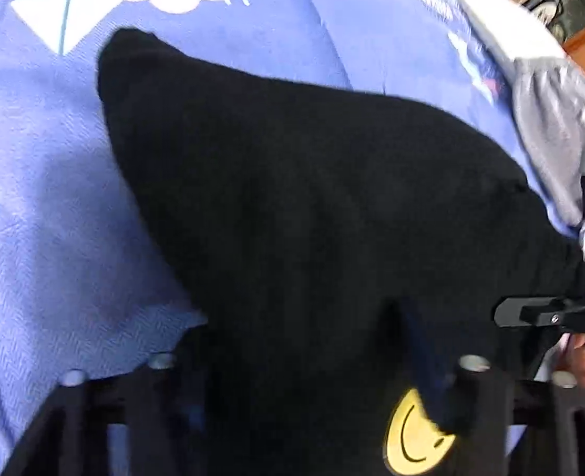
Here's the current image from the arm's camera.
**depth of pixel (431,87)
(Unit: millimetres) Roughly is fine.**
312

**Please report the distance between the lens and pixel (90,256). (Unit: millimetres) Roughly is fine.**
113

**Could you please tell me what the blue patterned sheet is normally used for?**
It is normally used to cover a bed or a similar surface.

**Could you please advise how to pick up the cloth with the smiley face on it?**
Pinch an edge and lift gently.

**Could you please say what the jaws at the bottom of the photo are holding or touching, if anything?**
They are over the black fabric, but it isn't clear whether they are gripping it.

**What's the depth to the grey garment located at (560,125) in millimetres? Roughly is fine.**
442

